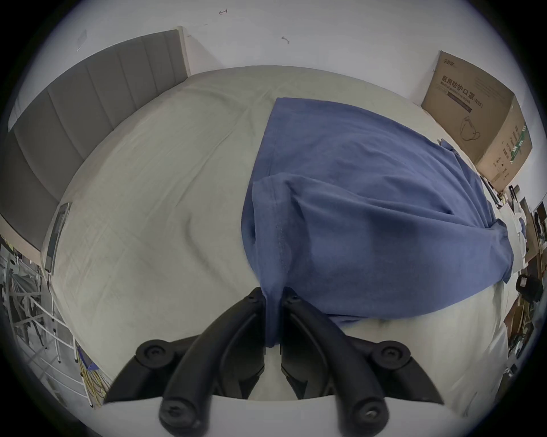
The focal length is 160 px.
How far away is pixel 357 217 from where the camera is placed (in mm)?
132

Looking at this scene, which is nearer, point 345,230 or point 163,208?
point 345,230

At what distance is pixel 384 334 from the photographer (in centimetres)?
9.1

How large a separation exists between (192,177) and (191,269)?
109 millimetres

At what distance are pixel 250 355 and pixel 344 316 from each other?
0.078 m

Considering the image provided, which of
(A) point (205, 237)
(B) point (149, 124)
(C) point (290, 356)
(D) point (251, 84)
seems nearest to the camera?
(C) point (290, 356)

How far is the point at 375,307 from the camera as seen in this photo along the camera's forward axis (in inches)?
3.98

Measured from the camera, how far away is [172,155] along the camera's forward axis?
0.197 meters

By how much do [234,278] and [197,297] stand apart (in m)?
0.035

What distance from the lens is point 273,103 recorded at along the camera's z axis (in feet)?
0.915

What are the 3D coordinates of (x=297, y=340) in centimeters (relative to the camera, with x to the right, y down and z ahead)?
(1.2, 6.1, 6.6)

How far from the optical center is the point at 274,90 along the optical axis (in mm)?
329

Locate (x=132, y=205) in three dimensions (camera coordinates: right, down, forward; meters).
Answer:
(-0.179, -0.017, 0.153)

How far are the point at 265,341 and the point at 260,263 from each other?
5.6cm

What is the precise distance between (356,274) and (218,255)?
113 mm

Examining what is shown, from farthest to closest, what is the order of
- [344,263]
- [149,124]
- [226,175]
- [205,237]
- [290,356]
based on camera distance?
1. [149,124]
2. [226,175]
3. [205,237]
4. [344,263]
5. [290,356]

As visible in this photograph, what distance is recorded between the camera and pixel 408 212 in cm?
13.4

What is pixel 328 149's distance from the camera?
7.48 inches

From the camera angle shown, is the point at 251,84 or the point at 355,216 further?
the point at 251,84

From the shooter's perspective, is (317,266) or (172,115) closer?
(317,266)

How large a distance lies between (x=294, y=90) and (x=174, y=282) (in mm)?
465

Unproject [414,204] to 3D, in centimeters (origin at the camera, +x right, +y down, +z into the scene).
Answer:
(16.5, -1.7, 14.2)

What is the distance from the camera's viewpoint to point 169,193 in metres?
0.161
